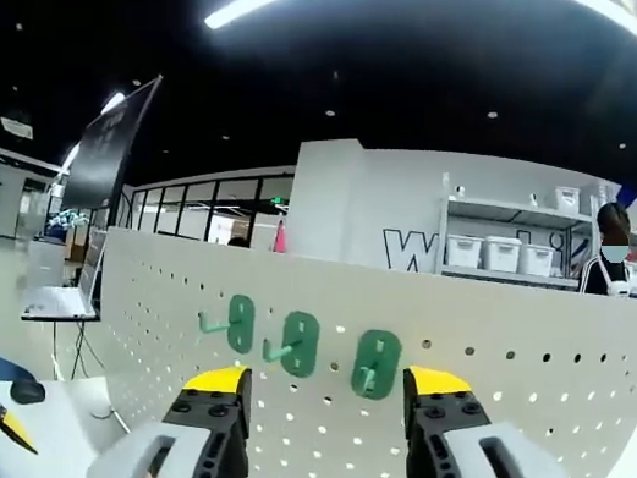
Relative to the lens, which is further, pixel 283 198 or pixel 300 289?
pixel 283 198

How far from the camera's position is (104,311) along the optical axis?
0.325m

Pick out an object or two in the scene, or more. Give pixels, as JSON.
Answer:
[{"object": "pegboard", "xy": [528, 391]}]

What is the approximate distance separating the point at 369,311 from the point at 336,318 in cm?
2.1

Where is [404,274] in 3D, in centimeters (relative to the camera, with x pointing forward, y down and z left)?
(13.9, 2.0, -4.8)

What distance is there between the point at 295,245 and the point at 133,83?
2658 millimetres

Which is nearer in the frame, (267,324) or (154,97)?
(267,324)

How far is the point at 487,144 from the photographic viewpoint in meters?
2.193

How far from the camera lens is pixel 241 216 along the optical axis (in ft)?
13.558

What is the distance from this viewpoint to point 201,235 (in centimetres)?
443.6

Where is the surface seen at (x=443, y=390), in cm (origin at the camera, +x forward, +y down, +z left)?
(7.6, 5.6, -4.6)

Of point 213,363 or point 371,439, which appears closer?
point 371,439

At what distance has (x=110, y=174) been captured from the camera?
1.510 feet

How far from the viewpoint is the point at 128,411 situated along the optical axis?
26.8 centimetres

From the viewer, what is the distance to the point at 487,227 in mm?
2129

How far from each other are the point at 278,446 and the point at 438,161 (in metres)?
2.887

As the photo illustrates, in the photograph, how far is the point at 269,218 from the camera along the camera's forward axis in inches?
152.82

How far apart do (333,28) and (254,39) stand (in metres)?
0.660
